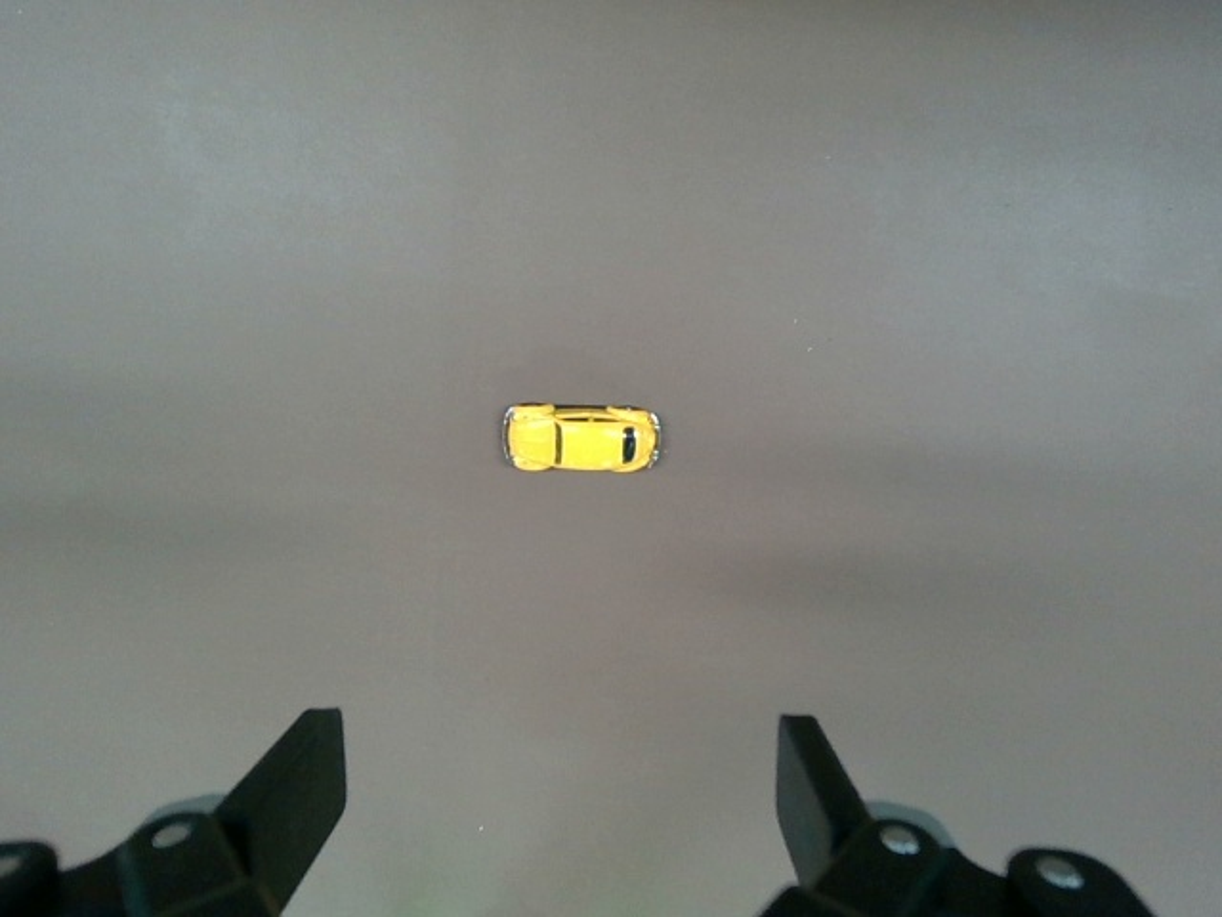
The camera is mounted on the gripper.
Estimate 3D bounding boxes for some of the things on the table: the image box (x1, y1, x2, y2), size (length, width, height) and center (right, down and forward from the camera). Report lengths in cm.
1. yellow toy car: [502, 403, 661, 474]; [10.7, 4.5, 4.0]; [-2.1, -1.6, 53.0] cm

